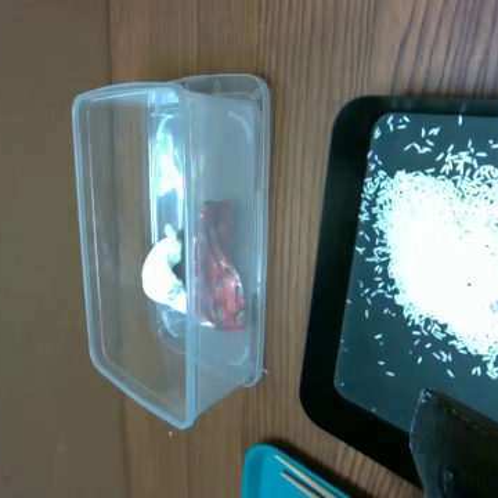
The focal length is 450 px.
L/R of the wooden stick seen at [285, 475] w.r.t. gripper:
Right.
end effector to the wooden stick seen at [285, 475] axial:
262 millimetres.
